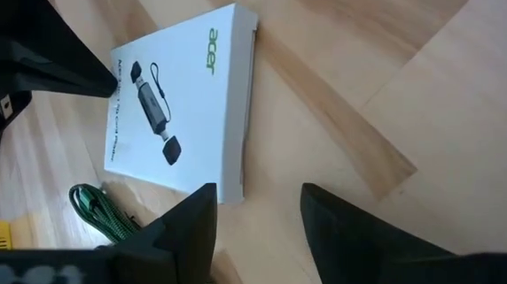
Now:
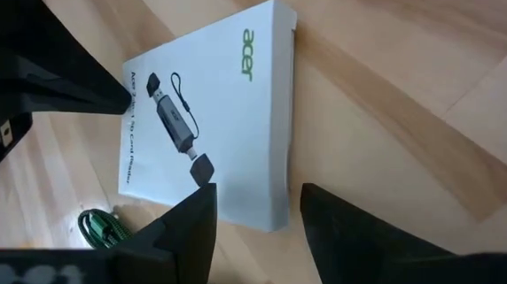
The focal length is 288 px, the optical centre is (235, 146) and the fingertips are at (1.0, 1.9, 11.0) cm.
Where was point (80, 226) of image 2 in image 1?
[71, 198]
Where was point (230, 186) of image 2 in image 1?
[193, 164]
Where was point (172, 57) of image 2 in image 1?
[152, 48]
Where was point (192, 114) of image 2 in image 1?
[166, 100]
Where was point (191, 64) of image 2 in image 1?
[168, 55]
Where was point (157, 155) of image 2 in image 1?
[136, 135]
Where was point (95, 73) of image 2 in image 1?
[83, 59]
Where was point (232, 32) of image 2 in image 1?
[200, 30]
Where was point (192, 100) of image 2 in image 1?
[167, 88]
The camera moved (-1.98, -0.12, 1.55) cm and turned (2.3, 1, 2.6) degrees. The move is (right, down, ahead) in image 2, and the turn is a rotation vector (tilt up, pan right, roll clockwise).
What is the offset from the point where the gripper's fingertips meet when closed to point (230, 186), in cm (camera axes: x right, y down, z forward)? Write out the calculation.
Match in image 1: (193, 164)
Lens distortion: small
With the camera's turn undone = (193, 164) rotated by (-2.3, -1, -2.6) degrees = (189, 178)
Parallax in x = 189 - 230 = -41 px
Pixels from centre = 189 - 235 = -46 px
Depth = (focal length * move right - pixels from centre * move ahead) / parallax = (288 * (-1.98) - (-46) * 1.55) / (-41) = (-570.24 - (-71.3)) / (-41) = -498.94 / (-41) = 12.2 cm
Right of the camera = (x - centre x) * depth / focal length = (230 - 235) * 12.2 / 288 = -0.2 cm
Down from the camera = (y - centre y) * depth / focal length = (186 - 146) * 12.2 / 288 = 1.7 cm
From the fingertips = (right, down, depth) - fingertips = (-0.2, 1.7, 12.2) - (1.0, 1.9, 11.0) = (-1.2, -0.2, 1.2) cm
Between the fingers? maybe
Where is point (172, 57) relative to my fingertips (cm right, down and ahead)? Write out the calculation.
Match in image 1: (152, 48)
Lens distortion: small
With the camera's turn undone = (152, 48) rotated by (-2.3, -1, -2.6) degrees = (144, 64)
Parallax in x = 144 - 172 = -28 px
Pixels from centre = 144 - 235 = -91 px
Depth = (focal length * move right - pixels from centre * move ahead) / parallax = (288 * (-1.98) - (-91) * 1.55) / (-28) = (-570.24 - (-141.05)) / (-28) = -429.19 / (-28) = 15.3 cm
Right of the camera = (x - centre x) * depth / focal length = (172 - 235) * 15.3 / 288 = -3.3 cm
Down from the camera = (y - centre y) * depth / focal length = (57 - 146) * 15.3 / 288 = -4.7 cm
From the fingertips = (right, down, depth) - fingertips = (-3.3, -4.7, 15.3) - (1.0, 1.9, 11.0) = (-4.3, -6.6, 4.3) cm
Between the fingers? no
